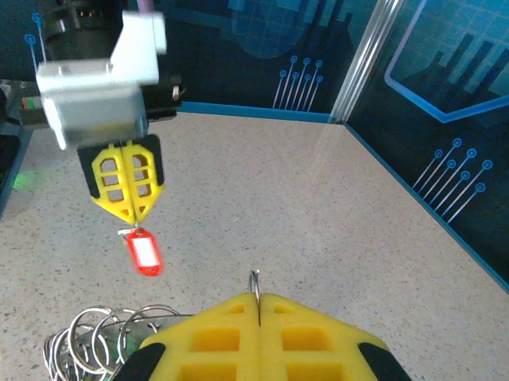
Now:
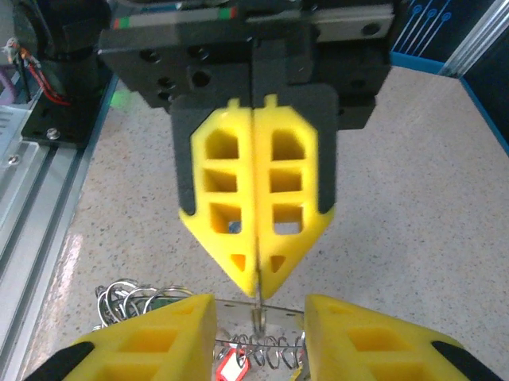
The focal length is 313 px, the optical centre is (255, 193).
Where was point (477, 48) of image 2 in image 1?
[350, 100]
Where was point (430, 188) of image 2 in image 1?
[338, 213]
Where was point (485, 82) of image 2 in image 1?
[363, 124]
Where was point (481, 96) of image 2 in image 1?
[364, 135]
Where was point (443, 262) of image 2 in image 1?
[361, 274]
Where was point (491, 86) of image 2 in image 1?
[368, 126]
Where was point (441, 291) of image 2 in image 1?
[365, 300]
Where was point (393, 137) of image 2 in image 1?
[298, 177]
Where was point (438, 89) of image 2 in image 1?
[329, 134]
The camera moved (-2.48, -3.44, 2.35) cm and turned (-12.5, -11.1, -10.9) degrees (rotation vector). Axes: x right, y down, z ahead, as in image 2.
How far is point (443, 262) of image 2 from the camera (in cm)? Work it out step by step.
Same point in image 1: (361, 274)
Lens distortion: small
Corrected for the turn = (361, 274) rotated by (12.5, 11.1, 10.9) degrees = (416, 233)
Disparity in y = 233 - 262 = -29 px
Pixels from centre = 233 - 193 = 40 px
Depth = (focal length × move down - pixels from centre × move ahead) / disparity = (313 × (-3.44) - 40 × 2.35) / (-29) = (-1076.72 - 94) / (-29) = -1170.72 / (-29) = 40.4 cm
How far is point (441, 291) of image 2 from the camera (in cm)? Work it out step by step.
Same point in image 1: (365, 300)
Lens distortion: small
Corrected for the turn = (365, 300) rotated by (12.5, 11.1, 10.9) degrees = (413, 259)
Disparity in y = 259 - 291 = -32 px
Pixels from centre = 259 - 193 = 66 px
Depth = (focal length × move down - pixels from centre × move ahead) / disparity = (313 × (-3.44) - 66 × 2.35) / (-32) = (-1076.72 - 155.1) / (-32) = -1231.82 / (-32) = 38.5 cm
